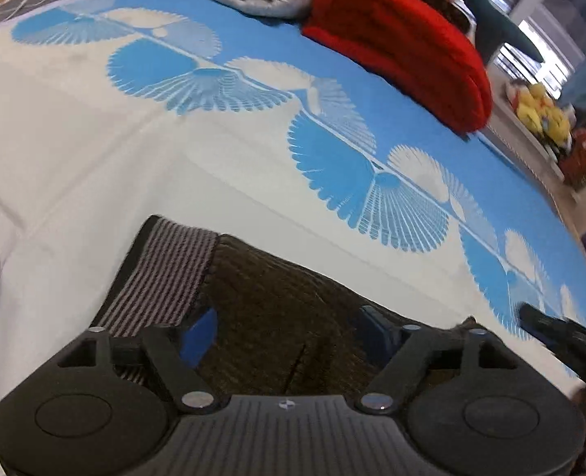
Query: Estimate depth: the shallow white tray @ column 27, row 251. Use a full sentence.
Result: No shallow white tray in view, so I can't say.
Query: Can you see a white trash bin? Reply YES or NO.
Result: NO
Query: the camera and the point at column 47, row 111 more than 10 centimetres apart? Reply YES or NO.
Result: YES
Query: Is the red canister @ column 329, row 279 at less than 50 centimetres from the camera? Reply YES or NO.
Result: I can't see the red canister here.
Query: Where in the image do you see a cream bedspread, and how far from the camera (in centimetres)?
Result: column 72, row 136, 22.6 centimetres
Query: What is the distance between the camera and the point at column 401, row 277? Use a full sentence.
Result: The distance between the lens and the point at column 401, row 277 is 31.4 centimetres.
